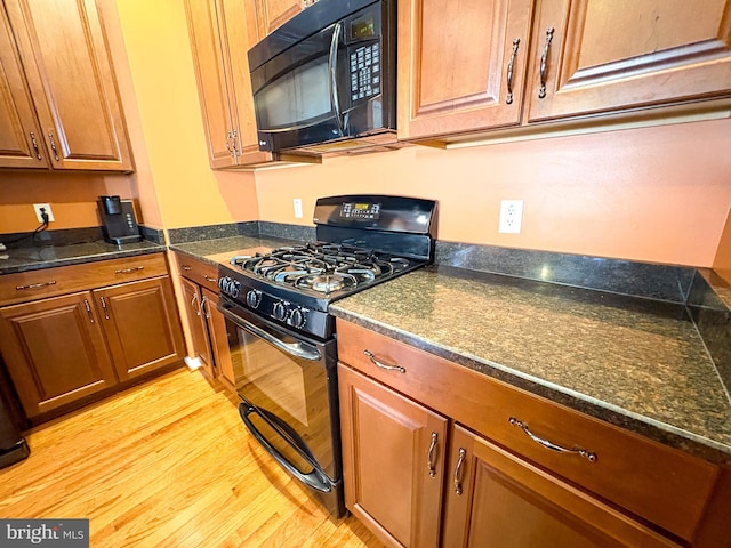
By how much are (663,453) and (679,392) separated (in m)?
0.11

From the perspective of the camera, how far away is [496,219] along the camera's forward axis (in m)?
1.13

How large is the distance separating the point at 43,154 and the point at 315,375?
78.8 inches

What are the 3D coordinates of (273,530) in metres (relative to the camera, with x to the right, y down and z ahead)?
(-0.35, 0.97, 1.15)

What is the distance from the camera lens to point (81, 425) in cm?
167

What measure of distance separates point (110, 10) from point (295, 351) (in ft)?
6.89

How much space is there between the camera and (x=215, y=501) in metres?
1.26

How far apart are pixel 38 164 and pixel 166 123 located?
0.69 meters

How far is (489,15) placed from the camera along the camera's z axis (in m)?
0.73

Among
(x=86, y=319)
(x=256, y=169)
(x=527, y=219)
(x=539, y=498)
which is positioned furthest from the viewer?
(x=256, y=169)

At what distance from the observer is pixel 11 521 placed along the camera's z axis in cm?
119

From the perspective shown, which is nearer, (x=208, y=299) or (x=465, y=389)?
(x=465, y=389)

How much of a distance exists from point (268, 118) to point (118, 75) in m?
1.24

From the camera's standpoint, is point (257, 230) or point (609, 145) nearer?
point (609, 145)

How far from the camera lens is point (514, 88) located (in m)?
0.73

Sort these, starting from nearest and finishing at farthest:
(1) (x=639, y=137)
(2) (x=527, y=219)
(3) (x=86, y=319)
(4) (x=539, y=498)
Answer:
(4) (x=539, y=498)
(1) (x=639, y=137)
(2) (x=527, y=219)
(3) (x=86, y=319)

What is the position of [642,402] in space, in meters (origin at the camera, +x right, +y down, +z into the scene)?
(0.44, 0.20, 0.48)

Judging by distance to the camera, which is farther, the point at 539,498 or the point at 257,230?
the point at 257,230

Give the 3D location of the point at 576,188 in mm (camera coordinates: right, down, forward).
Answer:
(662, -267, 950)

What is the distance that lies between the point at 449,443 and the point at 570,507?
0.25 m

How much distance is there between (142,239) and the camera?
207cm

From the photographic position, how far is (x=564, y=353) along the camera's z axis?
616 mm

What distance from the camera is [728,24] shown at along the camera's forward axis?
1.68 feet
